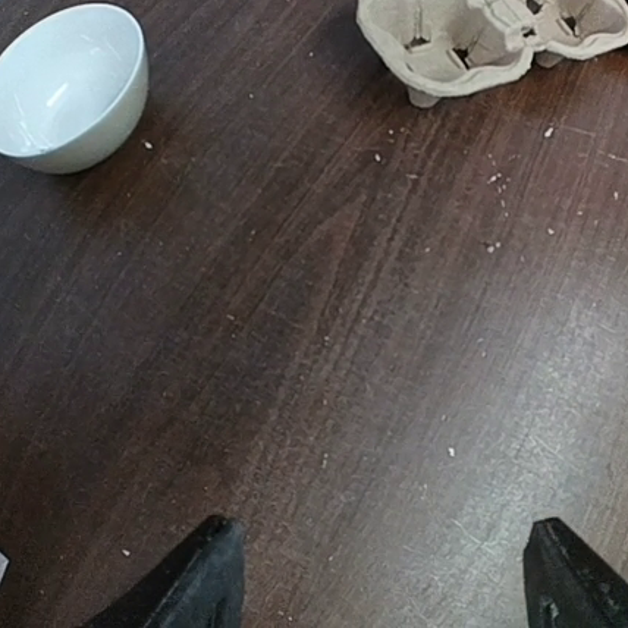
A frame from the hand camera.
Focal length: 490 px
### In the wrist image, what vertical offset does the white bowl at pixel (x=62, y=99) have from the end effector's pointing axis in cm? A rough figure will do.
9 up

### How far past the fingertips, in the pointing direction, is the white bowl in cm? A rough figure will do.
23

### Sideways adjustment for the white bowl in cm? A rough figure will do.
22 to the left

